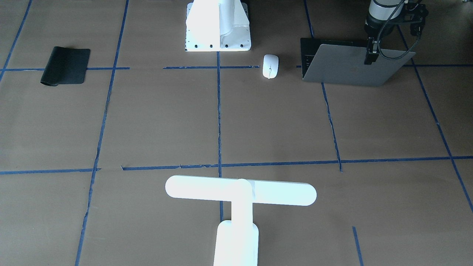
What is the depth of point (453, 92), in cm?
100.7
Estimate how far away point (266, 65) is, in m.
0.978
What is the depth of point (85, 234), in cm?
73.3
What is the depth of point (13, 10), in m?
1.065
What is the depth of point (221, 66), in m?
1.004
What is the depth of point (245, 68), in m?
1.001
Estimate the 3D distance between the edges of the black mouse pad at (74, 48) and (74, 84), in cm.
16.1
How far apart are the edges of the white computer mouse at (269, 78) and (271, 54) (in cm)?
10.7
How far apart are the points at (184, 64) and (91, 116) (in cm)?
38.7
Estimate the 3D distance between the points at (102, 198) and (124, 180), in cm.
7.9
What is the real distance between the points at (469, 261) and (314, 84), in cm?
72.2
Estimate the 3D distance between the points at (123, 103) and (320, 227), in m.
0.784
